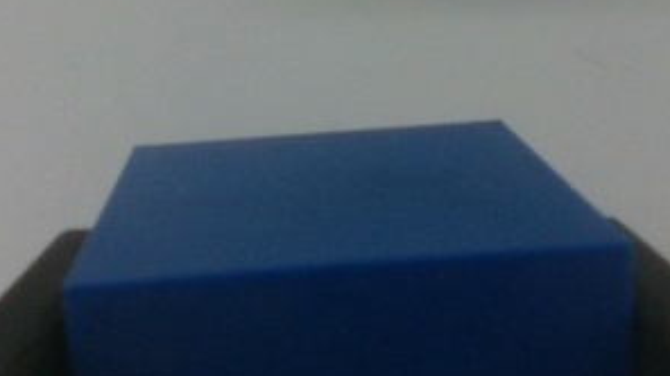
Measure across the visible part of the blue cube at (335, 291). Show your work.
Physical span ≈ 5.6 cm
Endpoints: (64, 291), (630, 291)
Apparent span = 630 - 64 = 566 px
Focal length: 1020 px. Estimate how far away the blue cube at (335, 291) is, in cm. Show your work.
Depth = focal length * physical span / apparent span = 1020 * 5.6 / 566 = 10.1 cm
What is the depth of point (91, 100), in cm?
20.8
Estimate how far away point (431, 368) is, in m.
0.11
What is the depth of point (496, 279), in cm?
10.8
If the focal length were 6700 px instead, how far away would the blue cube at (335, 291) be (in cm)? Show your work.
Depth = focal length * physical span / apparent span = 6700 * 5.6 / 566 = 66.3 cm
